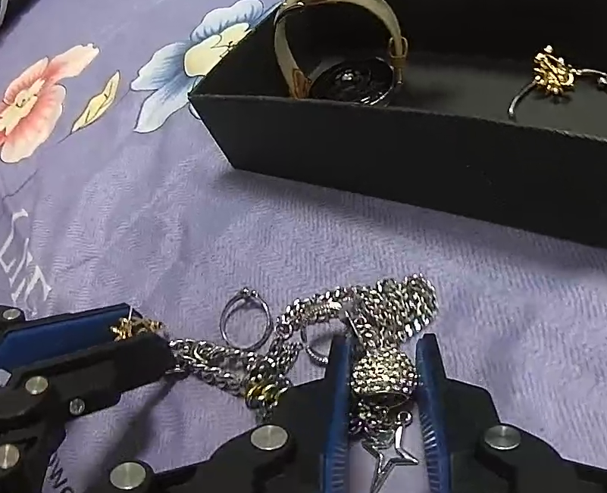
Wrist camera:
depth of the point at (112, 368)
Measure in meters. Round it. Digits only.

0.13

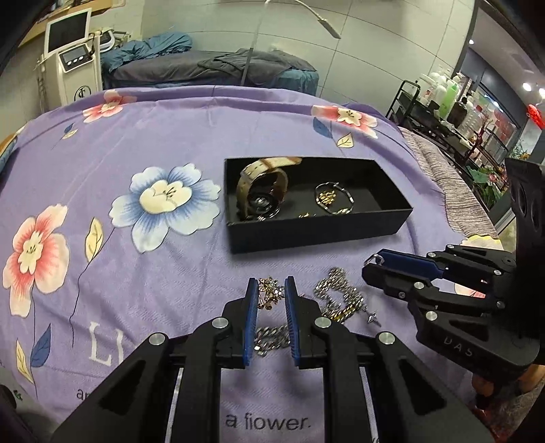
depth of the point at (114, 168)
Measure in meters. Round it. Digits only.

0.23

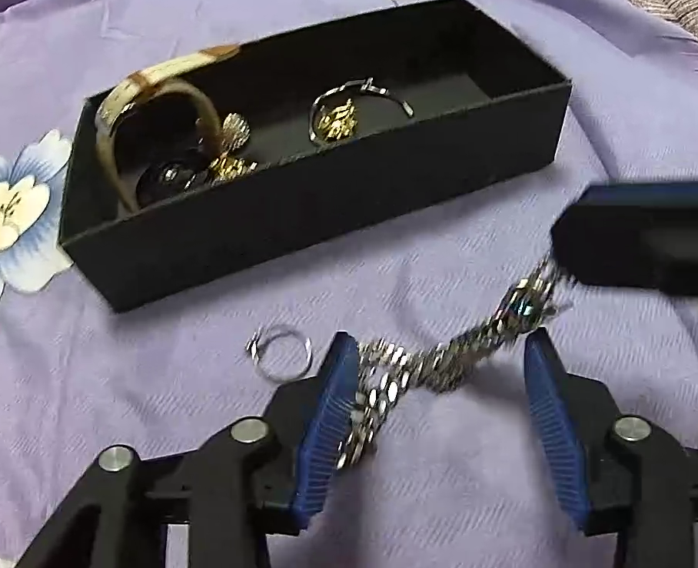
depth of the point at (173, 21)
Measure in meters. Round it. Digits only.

0.29

